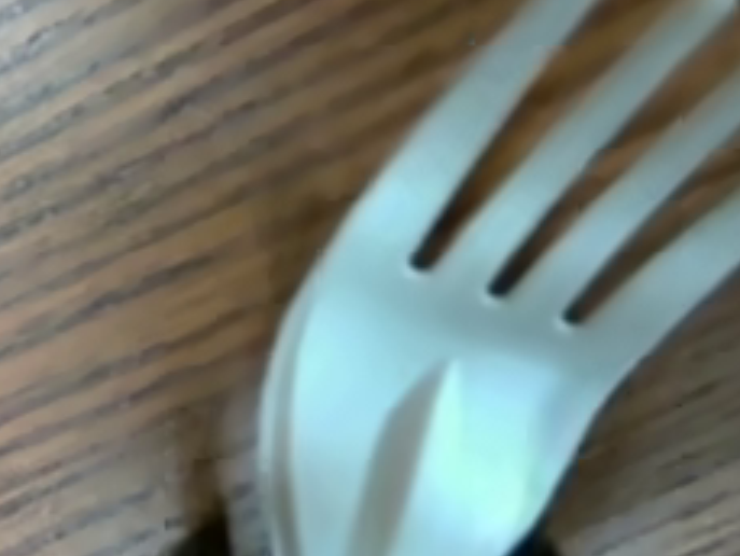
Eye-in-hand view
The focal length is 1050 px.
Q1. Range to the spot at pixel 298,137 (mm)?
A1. Roughly 79mm.

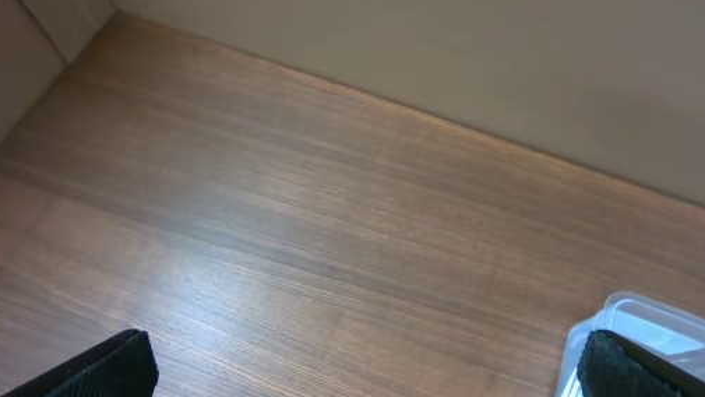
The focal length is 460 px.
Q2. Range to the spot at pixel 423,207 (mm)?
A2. Roughly 545mm.

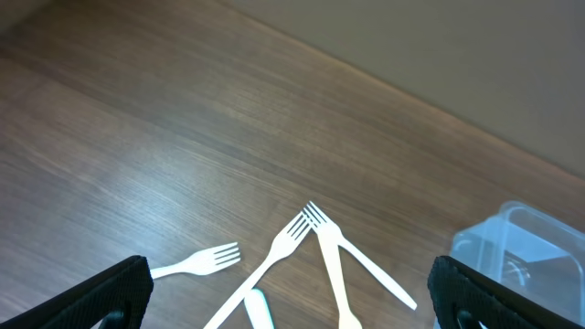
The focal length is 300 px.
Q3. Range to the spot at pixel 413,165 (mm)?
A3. Roughly 451mm.

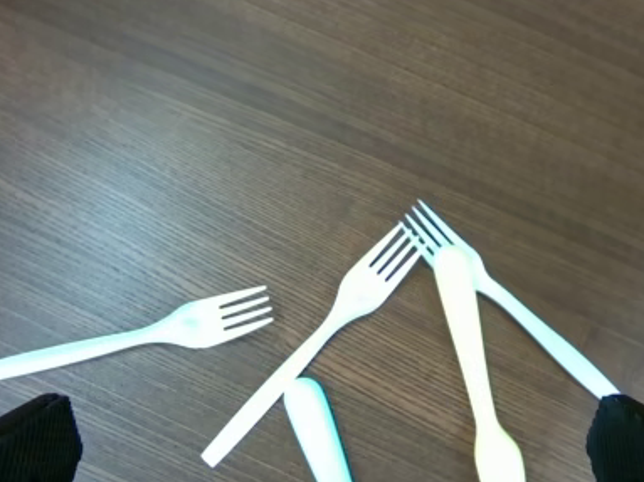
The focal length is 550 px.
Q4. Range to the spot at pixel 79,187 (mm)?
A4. Roughly 331mm.

